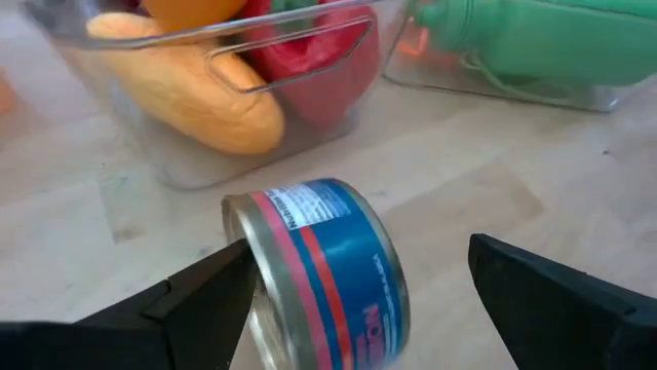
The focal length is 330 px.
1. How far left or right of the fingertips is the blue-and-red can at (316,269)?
For the blue-and-red can at (316,269): 1.4cm to the left.
